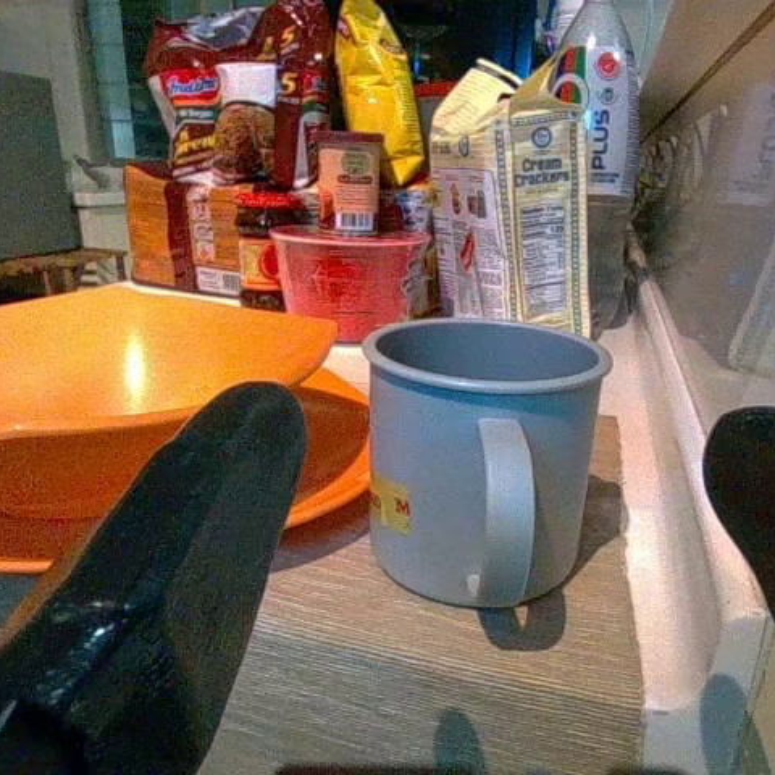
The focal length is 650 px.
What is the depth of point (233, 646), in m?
0.073
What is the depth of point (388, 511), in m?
0.202
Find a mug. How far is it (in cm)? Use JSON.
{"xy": [481, 457], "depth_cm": 17.9}
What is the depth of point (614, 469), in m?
0.287
